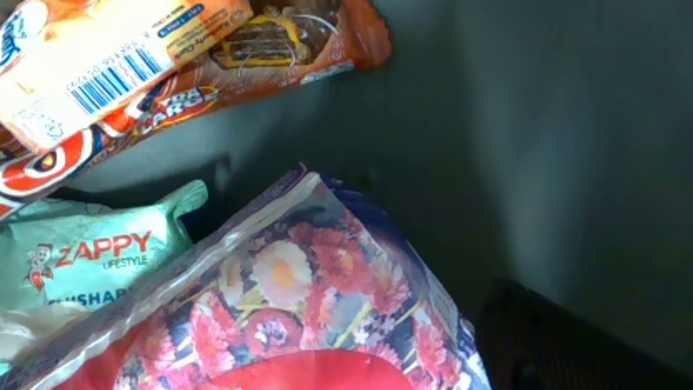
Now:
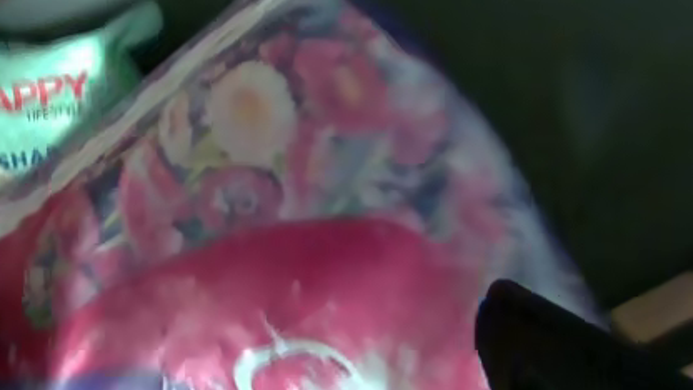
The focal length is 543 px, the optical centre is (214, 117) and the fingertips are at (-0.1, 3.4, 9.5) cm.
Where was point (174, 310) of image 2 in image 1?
out of view
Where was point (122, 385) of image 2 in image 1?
out of view
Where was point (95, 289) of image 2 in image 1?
out of view
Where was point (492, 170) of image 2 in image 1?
[444, 323]
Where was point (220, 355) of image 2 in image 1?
out of view
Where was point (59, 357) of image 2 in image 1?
out of view
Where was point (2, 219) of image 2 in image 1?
[95, 342]
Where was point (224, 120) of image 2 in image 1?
[264, 278]
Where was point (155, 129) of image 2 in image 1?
[216, 280]
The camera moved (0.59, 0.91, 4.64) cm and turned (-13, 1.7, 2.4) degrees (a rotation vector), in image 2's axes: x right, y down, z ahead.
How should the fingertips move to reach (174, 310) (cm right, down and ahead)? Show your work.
Same point in image 1: out of view, so can't triangulate
Depth by eye ≈ 7.9 cm
Right of the camera = (x - centre x) * depth / focal length = (174 - 214) * 7.9 / 543 = -0.6 cm
Down from the camera = (y - centre y) * depth / focal length = (310 - 117) * 7.9 / 543 = 2.8 cm
From the fingertips = (right, down, depth) - fingertips = (-0.6, 2.8, 7.9) - (-0.1, 3.4, 9.5) = (-0.5, -0.6, -1.6) cm
Between the fingers? maybe
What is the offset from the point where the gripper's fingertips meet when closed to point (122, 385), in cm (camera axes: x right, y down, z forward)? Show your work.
Same point in image 1: out of view, so can't triangulate
Depth by eye ≈ 7.8 cm
Right of the camera = (x - centre x) * depth / focal length = (122 - 214) * 7.8 / 543 = -1.3 cm
Down from the camera = (y - centre y) * depth / focal length = (385 - 117) * 7.8 / 543 = 3.8 cm
From the fingertips = (right, down, depth) - fingertips = (-1.3, 3.8, 7.8) - (-0.1, 3.4, 9.5) = (-1.2, 0.4, -1.7) cm
Between the fingers? yes
